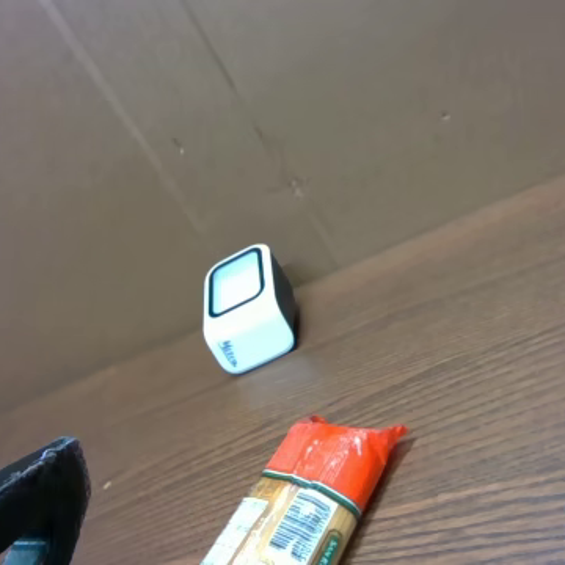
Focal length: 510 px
[request] In this picture, how far from the camera is the orange-ended packet located at (294, 520) (millimetres)?
[reply] I'd say 295 mm.
[request] What's the planar correction from the current tool axis to the orange-ended packet located at (294, 520) (millimetres)?
[reply] Move 23 mm left and 179 mm down to align with the orange-ended packet located at (294, 520).
